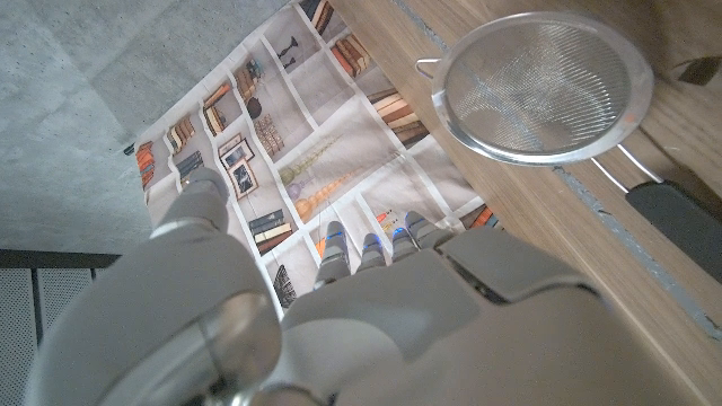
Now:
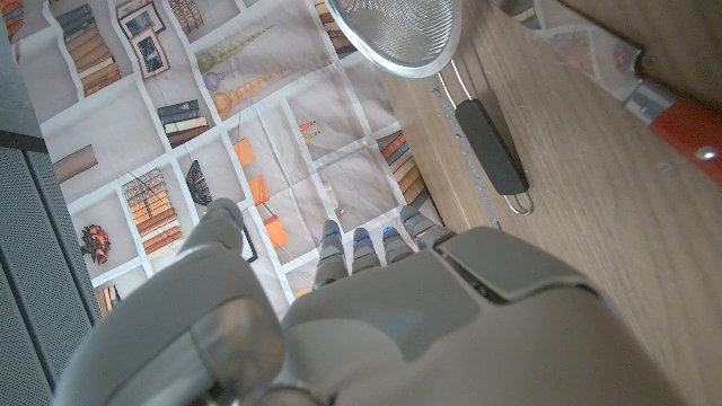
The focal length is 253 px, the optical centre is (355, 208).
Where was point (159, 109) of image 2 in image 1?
[250, 223]
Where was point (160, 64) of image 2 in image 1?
[251, 185]
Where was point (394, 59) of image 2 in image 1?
[519, 151]
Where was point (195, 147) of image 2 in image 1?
[281, 252]
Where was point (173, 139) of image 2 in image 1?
[261, 247]
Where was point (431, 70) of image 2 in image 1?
[580, 156]
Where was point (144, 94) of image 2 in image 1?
[238, 211]
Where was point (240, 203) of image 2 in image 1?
hidden
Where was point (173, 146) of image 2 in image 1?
[261, 253]
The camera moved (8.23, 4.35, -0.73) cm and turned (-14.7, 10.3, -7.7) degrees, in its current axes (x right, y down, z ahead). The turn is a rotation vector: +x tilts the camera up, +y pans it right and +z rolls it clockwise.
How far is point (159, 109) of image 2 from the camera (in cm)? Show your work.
In image 1: (250, 223)
Lens distortion: small, but non-square pixels can throw off triangulation
Estimated depth ~ 61.3 cm
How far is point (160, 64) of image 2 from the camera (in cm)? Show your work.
In image 1: (251, 185)
Lens distortion: small, but non-square pixels can throw off triangulation
Estimated depth ~ 61.9 cm
